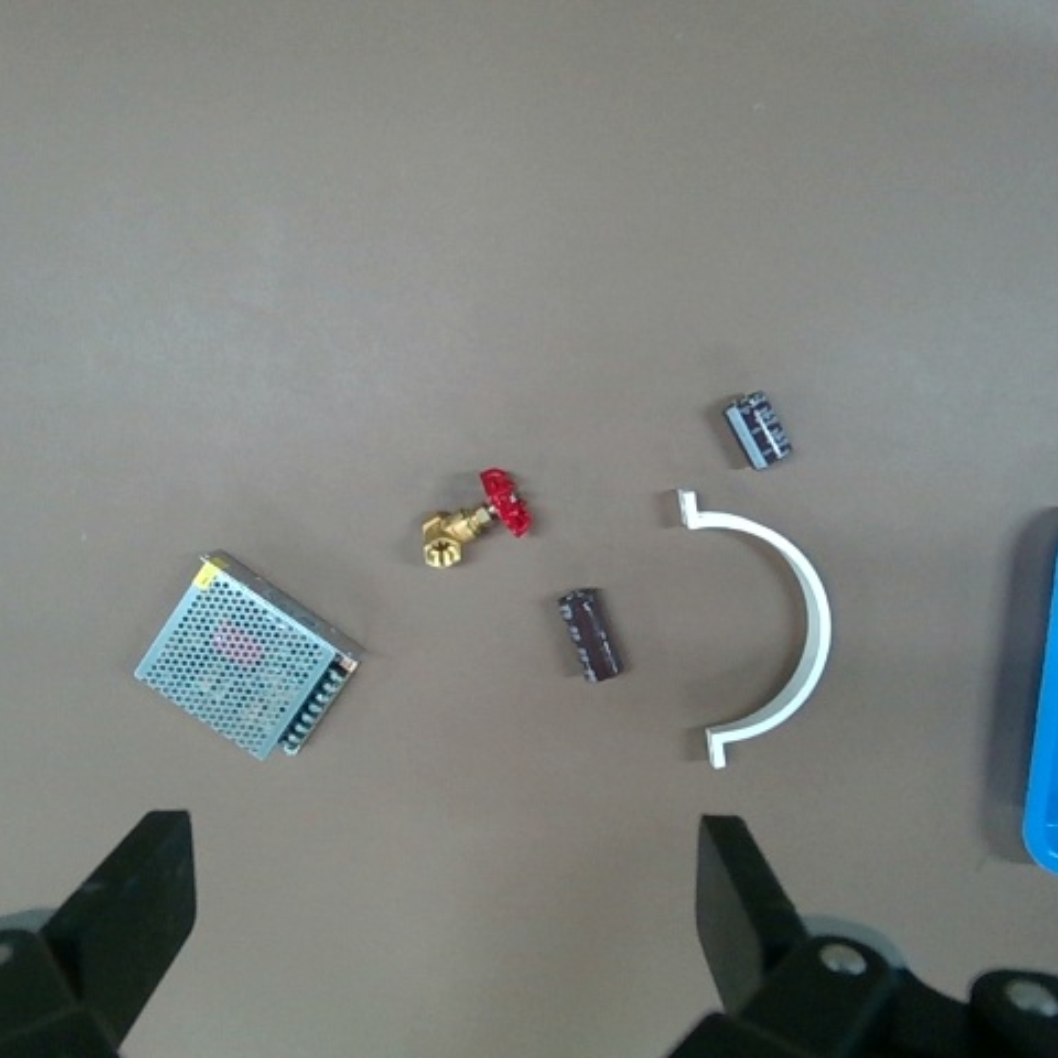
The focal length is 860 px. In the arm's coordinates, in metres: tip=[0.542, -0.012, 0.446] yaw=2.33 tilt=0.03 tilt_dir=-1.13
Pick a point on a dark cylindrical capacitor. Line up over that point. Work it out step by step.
Dark cylindrical capacitor: pixel (583, 611)
Where the gripper would land: (500, 574)
Gap right in the picture ≈ 0.057 m
Gap up in the picture ≈ -0.024 m
Picture right, in the arm's axes = (cos(yaw), sin(yaw)) = (cos(2.33), sin(2.33)) = (-0.688, 0.725)
Picture up, in the arm's axes = (-sin(yaw), cos(yaw)) = (-0.725, -0.688)
Move = gap right · picture right + gap up · picture up = 0.057 · (-0.688, 0.725) + (-0.024) · (-0.725, -0.688) = (-0.022, 0.058) m
New position = tip + move = (0.542, -0.012) + (-0.022, 0.058) = (0.520, 0.046) m
Length of the move = √((-0.022)² + 0.058²) = 0.062 m
Lined up before the move (within 0.02 m)? 0.062 ≥ 0.02, so no
